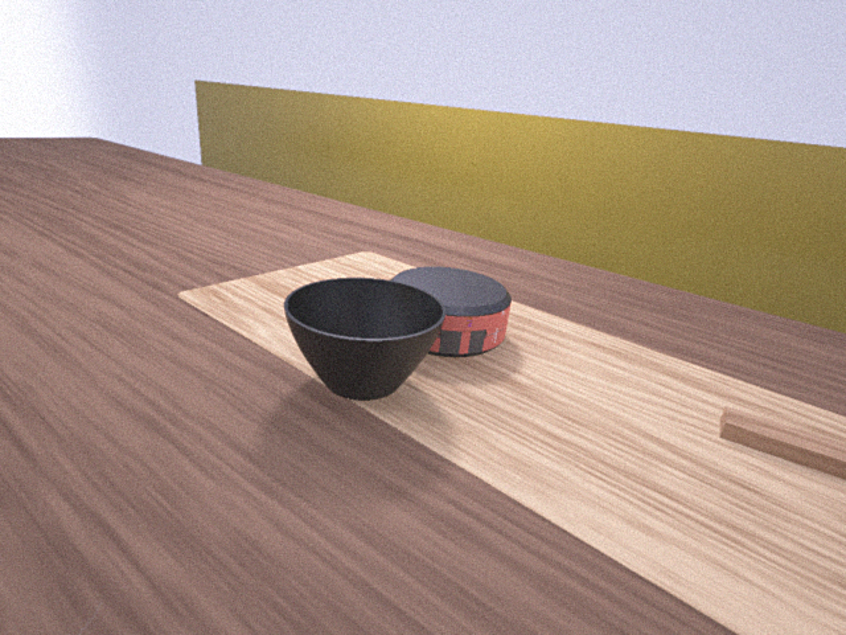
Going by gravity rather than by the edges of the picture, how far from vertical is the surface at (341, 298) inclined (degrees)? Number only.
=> 19
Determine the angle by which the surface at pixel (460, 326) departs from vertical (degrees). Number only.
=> 0
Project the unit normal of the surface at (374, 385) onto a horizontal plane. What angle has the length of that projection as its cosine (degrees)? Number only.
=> 30
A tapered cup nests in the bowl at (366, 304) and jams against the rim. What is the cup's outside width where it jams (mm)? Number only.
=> 81
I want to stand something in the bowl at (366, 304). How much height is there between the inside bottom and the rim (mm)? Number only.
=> 44
